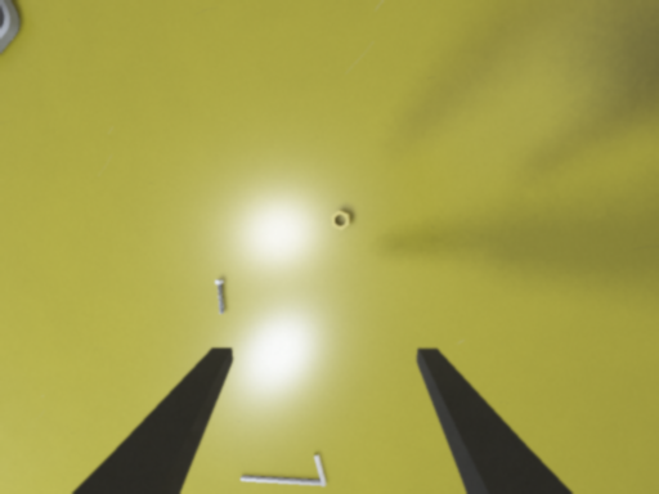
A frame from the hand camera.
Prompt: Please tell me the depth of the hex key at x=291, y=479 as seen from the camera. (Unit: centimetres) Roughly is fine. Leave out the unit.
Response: 23

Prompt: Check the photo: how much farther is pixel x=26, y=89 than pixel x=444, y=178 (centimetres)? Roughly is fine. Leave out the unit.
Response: 5

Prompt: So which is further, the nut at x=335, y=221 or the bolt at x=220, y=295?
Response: bolt

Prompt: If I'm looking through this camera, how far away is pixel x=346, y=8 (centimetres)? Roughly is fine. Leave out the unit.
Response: 15

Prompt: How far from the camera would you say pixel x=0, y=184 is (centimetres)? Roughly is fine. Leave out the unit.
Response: 24

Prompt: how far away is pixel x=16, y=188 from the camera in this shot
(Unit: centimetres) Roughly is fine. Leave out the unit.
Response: 24

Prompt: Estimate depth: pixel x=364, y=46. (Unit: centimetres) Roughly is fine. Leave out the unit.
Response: 16

